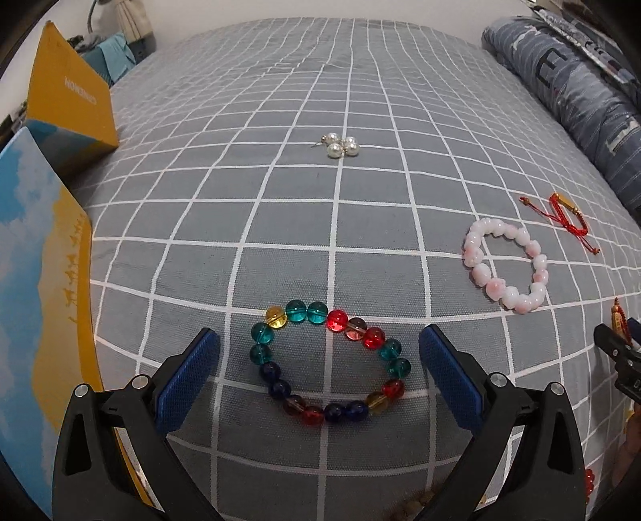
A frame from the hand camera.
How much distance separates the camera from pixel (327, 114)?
approximately 0.223 metres
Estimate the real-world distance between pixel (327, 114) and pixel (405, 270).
approximately 0.190 metres
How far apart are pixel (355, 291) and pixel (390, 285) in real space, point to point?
approximately 0.018 metres
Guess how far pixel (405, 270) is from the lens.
approximately 0.123 metres
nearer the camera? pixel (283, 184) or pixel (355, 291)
pixel (355, 291)
